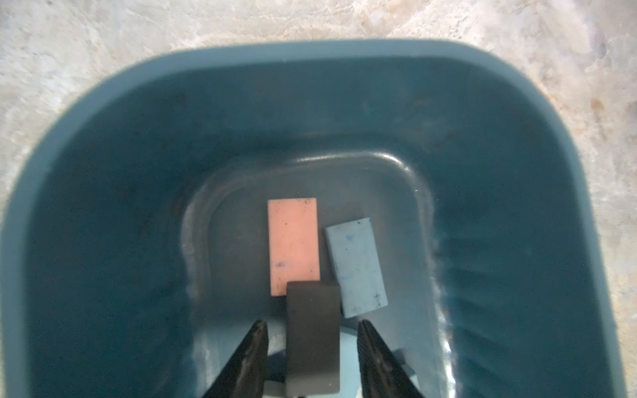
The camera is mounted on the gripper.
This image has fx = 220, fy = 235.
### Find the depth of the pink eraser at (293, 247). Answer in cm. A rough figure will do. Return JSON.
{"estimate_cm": 11}

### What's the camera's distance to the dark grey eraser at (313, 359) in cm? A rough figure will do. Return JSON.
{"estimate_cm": 10}

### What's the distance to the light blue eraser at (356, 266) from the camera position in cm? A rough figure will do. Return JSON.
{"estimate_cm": 12}

